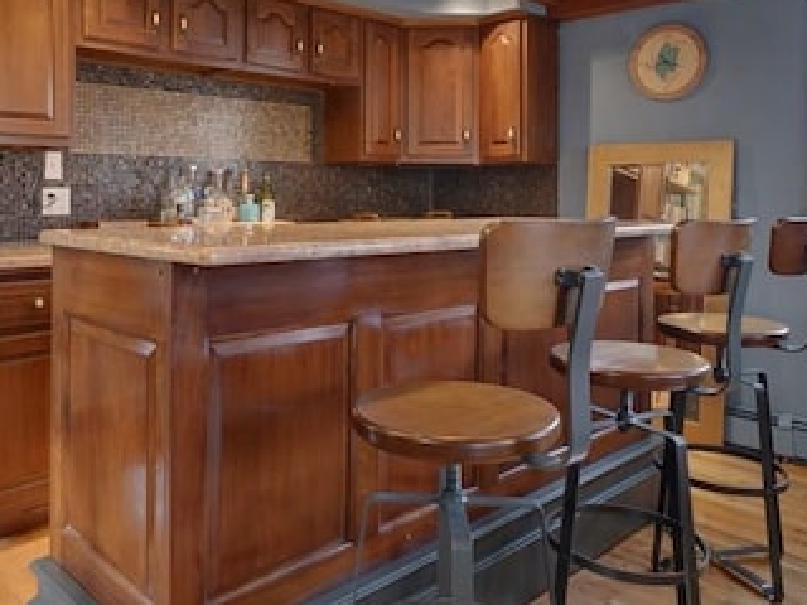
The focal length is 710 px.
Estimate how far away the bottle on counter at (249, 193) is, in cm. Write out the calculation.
Endpoints: (247, 164), (246, 223)
Actual size ~ 32.7 cm
Size in pixels = sqrt((247 - 246)**2 + (223 - 164)**2) = 59 px
Depth = focal length * actual size / size in pixels = 710 * 32.7 / 59 = 393.5 cm
